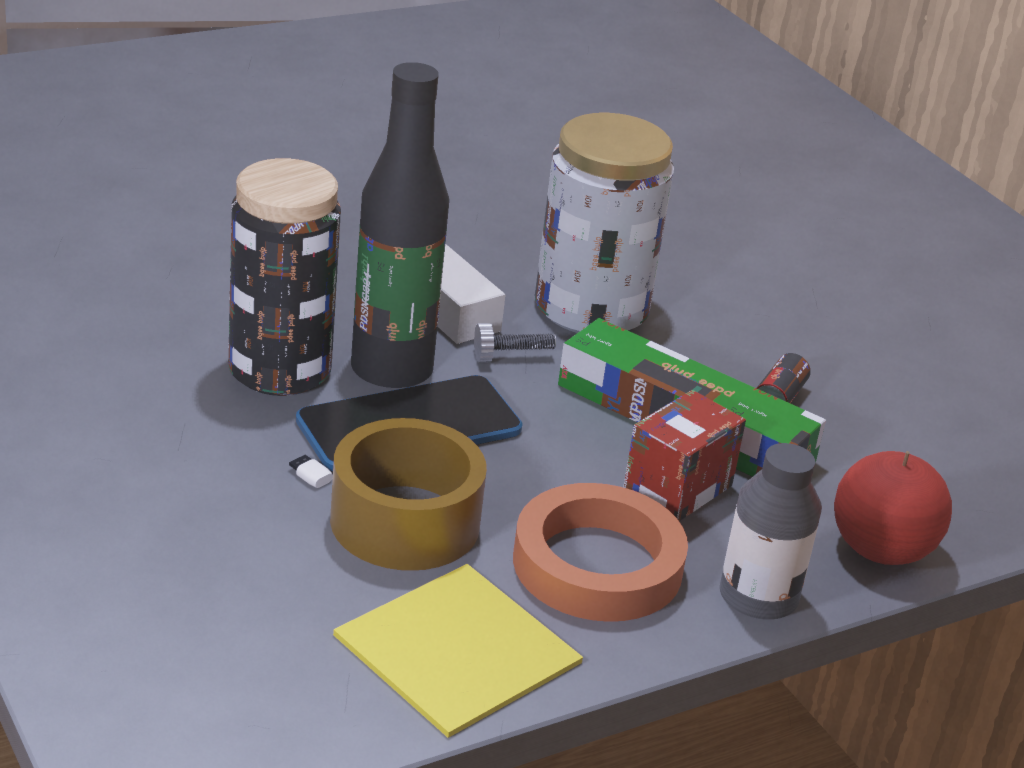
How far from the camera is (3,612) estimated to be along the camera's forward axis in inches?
43.36

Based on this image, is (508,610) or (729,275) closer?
(508,610)

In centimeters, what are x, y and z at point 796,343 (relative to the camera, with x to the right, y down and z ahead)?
(21.8, -3.1, 144.1)

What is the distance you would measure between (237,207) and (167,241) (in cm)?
23.7

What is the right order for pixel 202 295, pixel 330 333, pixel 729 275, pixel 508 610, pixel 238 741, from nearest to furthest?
pixel 238 741, pixel 508 610, pixel 330 333, pixel 202 295, pixel 729 275

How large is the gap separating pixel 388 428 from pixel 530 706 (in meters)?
0.22

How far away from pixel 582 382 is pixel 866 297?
0.971ft

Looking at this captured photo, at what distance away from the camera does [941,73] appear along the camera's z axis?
171.4cm

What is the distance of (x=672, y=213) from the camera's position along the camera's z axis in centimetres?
159.5

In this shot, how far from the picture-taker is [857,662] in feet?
6.59

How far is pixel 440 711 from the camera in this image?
3.492 feet

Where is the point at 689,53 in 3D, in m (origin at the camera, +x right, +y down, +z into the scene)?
(0.178, -0.331, 1.878)

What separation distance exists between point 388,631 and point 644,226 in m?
0.40

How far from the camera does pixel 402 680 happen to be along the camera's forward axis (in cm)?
108.2

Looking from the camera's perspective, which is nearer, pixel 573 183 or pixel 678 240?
pixel 573 183

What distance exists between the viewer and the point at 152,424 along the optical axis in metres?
1.27

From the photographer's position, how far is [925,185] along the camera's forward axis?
1688mm
